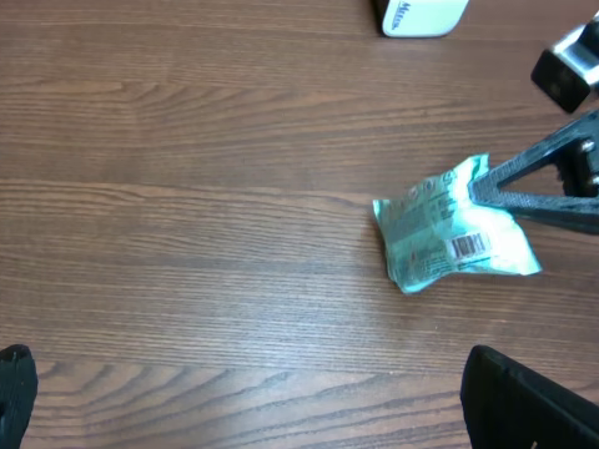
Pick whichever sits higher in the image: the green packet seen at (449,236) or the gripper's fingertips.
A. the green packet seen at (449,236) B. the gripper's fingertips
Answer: A
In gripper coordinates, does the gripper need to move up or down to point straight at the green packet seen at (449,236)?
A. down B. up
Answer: A
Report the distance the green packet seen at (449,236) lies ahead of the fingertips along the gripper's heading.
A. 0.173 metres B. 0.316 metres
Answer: A
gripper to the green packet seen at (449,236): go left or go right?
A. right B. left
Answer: A
